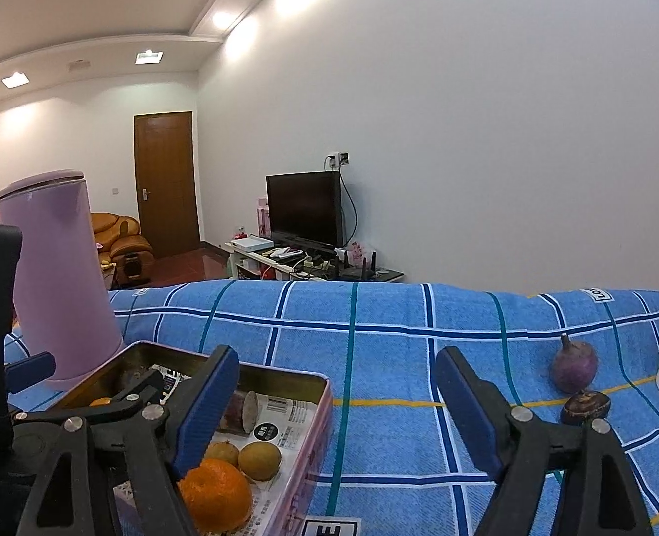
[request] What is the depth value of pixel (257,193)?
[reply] 269.7cm
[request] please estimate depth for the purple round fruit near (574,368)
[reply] 19.9cm
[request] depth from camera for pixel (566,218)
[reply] 90.7cm
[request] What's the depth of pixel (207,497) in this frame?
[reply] 12.0cm
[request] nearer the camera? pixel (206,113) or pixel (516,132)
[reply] Pixel (516,132)
